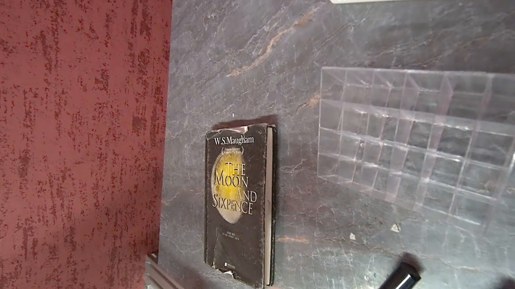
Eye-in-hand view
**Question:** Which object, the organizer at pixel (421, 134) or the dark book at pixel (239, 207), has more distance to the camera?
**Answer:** The dark book.

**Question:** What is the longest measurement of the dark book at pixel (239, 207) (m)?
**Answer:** 0.213 m.

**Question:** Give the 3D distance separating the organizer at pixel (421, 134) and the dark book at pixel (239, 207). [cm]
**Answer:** 25.3 cm.

